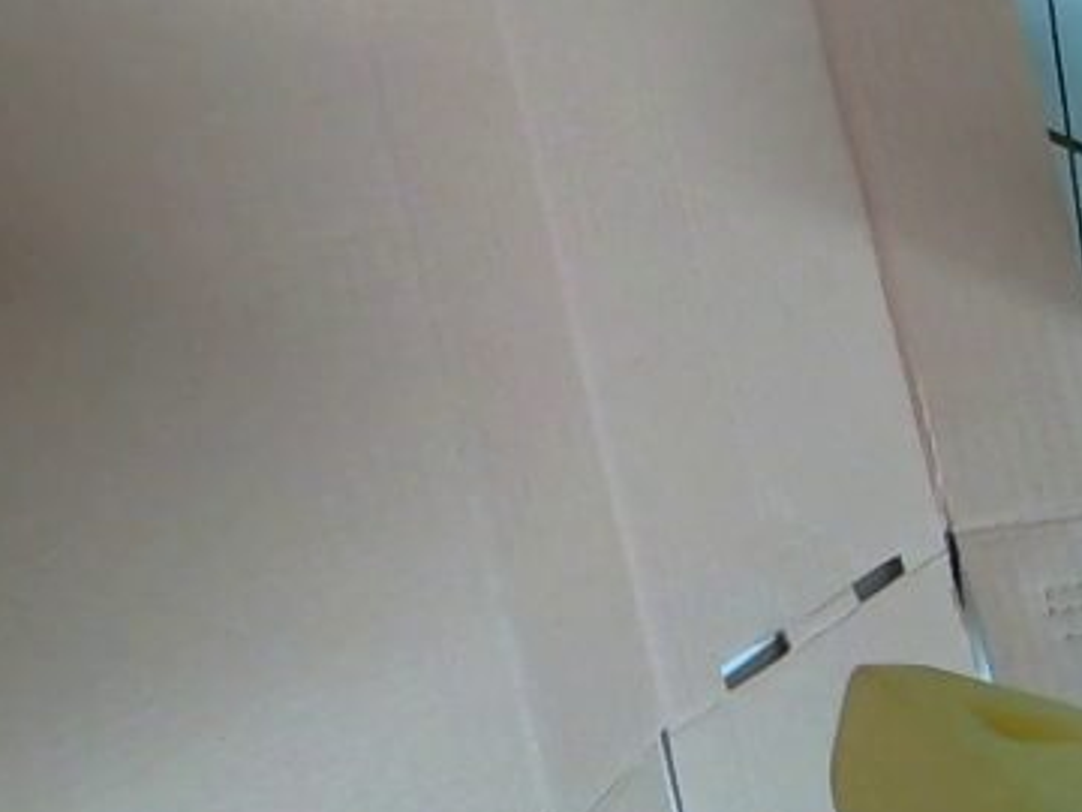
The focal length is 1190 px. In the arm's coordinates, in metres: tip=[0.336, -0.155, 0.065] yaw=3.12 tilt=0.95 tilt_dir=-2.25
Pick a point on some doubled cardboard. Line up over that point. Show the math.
Doubled cardboard: pixel (124, 263)
Where the gripper would land: (62, 674)
Gap right in the picture ~ 0.005 m
Gap up in the picture ~ 0.049 m
Picture right, in the arm's axes = (cos(yaw), sin(yaw)) = (cos(3.12), sin(3.12)) = (-1.000, 0.022)
Picture up, in the arm's axes = (-sin(yaw), cos(yaw)) = (-0.022, -1.000)
Move = gap right * picture right + gap up * picture up = 0.005 * (-1.000, 0.022) + 0.049 * (-0.022, -1.000) = (-0.006, -0.049) m
Goal = tip + move = (0.336, -0.155) + (-0.006, -0.049) = (0.330, -0.204) m
Distance to move = sqrt((-0.006)**2 + (-0.049)**2) = 0.049 m
Lined up before the move (within 0.02 m)? 0.049 >= 0.02, so no
